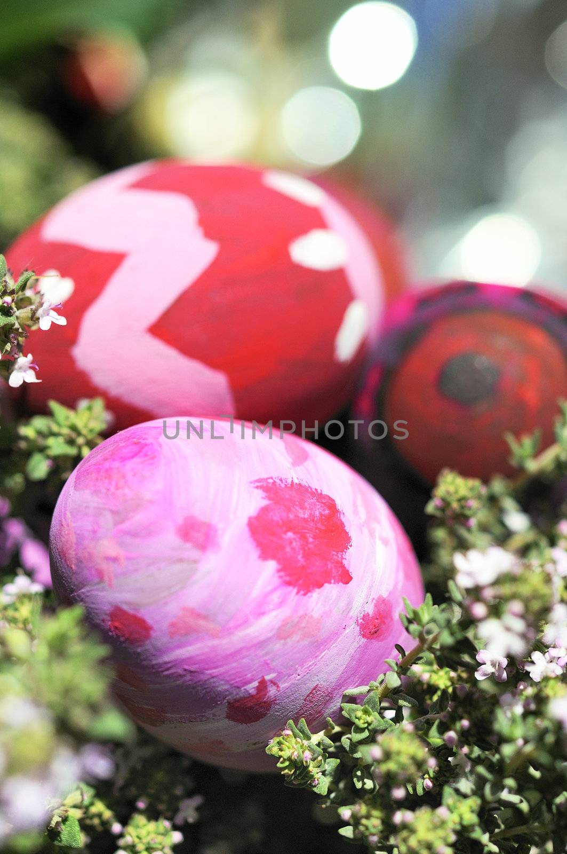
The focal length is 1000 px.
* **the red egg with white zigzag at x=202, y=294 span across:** 38 millimeters
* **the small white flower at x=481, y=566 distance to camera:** 119 millimeters
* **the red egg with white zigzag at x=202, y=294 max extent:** 57 millimeters
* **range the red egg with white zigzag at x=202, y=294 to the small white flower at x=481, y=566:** 60 millimeters
